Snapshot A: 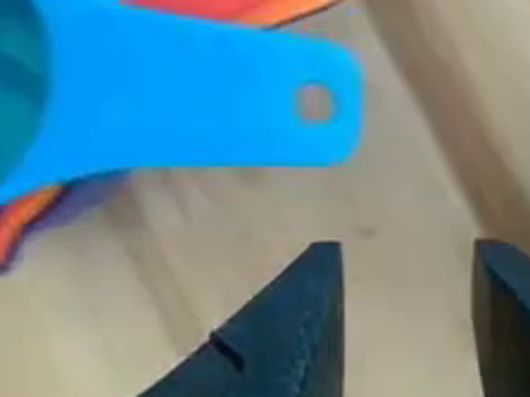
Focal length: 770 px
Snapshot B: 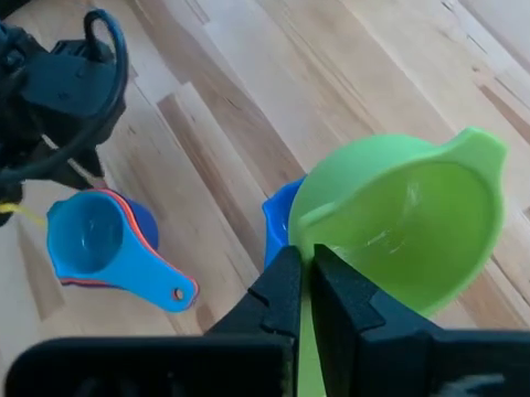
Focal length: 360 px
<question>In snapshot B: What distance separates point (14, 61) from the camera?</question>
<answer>23.0 cm</answer>
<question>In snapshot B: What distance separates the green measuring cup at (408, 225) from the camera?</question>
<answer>13.7 cm</answer>
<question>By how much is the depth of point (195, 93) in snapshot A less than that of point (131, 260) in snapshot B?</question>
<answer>10.7 cm</answer>
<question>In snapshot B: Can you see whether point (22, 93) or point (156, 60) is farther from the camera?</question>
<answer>point (156, 60)</answer>
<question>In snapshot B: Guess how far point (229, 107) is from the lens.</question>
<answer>37.2 cm</answer>
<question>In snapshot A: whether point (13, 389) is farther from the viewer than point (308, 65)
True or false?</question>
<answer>true</answer>
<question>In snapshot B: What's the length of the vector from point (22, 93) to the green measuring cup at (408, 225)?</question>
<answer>24.6 cm</answer>
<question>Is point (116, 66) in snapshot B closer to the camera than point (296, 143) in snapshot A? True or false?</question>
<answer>false</answer>
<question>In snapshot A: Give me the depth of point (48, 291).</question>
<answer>24.8 cm</answer>
